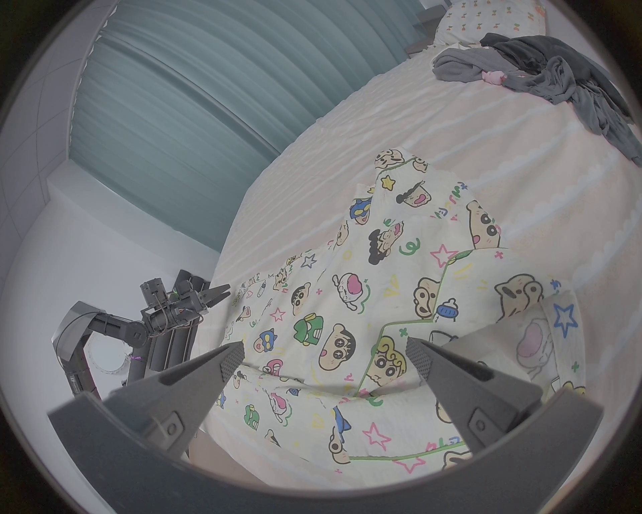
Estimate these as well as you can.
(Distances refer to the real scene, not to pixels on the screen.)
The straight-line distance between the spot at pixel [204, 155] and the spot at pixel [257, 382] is 70.9 inches.
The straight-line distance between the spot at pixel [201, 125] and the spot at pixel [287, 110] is 28.8 inches.
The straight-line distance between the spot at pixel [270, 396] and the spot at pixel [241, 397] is 3.4 inches.
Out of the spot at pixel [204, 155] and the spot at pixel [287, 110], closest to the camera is the spot at pixel [287, 110].
